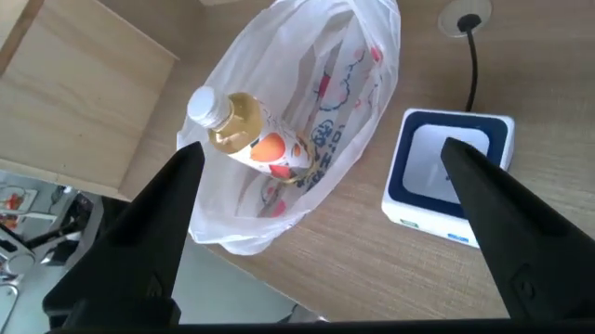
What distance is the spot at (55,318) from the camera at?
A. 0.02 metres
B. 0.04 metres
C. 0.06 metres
C
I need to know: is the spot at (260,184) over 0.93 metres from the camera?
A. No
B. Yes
A
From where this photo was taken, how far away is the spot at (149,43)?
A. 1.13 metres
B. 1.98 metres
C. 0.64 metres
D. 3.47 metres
C
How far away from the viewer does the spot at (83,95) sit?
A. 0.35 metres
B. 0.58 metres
B
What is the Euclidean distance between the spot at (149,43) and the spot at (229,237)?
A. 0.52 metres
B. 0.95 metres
A
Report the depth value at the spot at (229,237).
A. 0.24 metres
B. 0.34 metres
B
